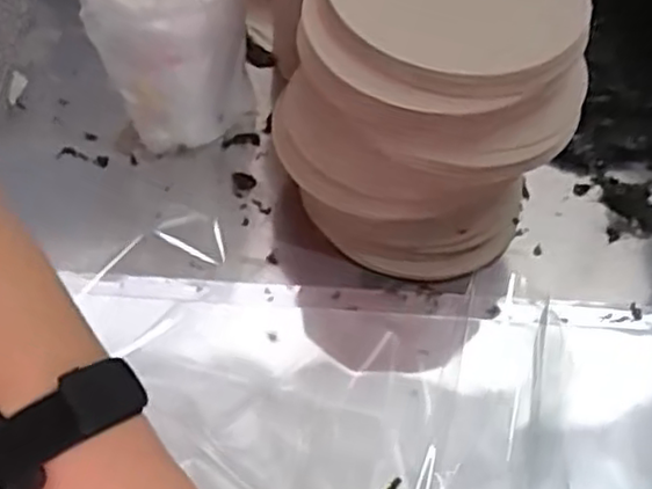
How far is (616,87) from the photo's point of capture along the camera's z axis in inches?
23.73

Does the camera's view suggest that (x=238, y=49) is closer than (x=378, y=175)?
No

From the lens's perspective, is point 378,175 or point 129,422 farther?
point 378,175

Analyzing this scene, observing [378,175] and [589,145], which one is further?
[589,145]

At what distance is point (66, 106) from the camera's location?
60.2 cm

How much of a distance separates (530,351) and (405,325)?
0.079 m

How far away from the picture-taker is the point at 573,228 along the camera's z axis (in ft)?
1.838

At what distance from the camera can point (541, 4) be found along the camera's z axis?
1.618ft

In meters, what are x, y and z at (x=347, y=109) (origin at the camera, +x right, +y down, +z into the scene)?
(0.012, -0.074, 0.438)

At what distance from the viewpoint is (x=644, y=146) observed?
1.945 ft

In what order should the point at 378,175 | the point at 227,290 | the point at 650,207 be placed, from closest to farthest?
the point at 378,175 → the point at 227,290 → the point at 650,207

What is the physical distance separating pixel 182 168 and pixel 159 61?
99 millimetres

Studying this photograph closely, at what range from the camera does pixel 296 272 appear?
1.680 feet

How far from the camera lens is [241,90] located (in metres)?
0.576

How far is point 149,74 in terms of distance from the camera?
52.3 centimetres

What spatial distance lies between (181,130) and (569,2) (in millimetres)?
275

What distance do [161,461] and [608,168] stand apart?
0.433 metres

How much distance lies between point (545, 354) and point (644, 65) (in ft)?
0.874

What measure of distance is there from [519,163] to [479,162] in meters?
0.026

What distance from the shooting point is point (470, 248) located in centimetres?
52.1

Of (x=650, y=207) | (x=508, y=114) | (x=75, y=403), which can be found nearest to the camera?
(x=75, y=403)

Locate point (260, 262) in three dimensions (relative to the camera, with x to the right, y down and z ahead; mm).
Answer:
(-43, 12, 515)

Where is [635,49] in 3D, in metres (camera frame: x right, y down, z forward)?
(0.244, -0.153, 0.625)
